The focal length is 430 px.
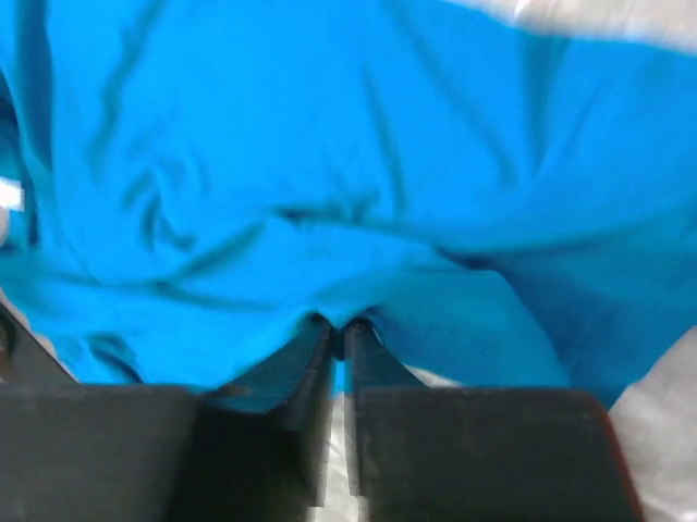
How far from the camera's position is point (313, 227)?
24.5 centimetres

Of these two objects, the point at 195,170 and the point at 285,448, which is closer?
the point at 285,448

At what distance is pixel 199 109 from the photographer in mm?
273

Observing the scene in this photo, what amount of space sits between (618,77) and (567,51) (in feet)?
0.071

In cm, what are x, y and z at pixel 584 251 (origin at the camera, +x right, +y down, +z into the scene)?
(10.1, -0.3, 18.9)

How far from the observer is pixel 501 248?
20.5 centimetres

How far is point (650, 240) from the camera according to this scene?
0.174 metres

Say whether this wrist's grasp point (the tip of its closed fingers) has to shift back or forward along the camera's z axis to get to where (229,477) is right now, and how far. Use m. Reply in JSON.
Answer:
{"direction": "back", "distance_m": 0.113}

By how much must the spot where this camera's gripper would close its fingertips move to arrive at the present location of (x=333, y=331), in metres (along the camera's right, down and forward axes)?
(-0.001, 0.001, -0.035)

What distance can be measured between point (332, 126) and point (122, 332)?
0.912 feet

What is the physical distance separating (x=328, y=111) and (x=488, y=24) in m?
0.090

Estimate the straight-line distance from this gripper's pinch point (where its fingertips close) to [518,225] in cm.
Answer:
10.1

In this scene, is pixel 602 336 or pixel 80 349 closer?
pixel 602 336

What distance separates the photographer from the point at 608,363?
0.195 metres

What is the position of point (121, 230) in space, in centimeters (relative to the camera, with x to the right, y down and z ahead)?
(-18.6, -2.3, 33.7)

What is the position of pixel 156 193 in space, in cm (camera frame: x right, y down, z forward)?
(-14.5, -4.8, 30.8)

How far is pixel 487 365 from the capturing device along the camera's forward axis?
169mm

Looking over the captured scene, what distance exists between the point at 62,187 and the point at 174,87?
0.159 metres

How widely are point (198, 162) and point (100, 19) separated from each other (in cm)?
12.1

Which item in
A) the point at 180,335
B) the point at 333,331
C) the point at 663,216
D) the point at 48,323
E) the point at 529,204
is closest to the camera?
the point at 333,331

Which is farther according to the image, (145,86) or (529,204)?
(145,86)

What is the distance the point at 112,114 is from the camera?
31.0 cm

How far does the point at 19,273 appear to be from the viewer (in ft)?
1.431

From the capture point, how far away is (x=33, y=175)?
369 millimetres

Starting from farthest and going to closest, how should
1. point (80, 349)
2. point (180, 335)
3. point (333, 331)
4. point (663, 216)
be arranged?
point (80, 349) → point (180, 335) → point (663, 216) → point (333, 331)

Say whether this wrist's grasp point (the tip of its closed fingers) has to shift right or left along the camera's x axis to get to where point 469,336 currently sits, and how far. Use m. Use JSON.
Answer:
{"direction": "right", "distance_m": 0.049}
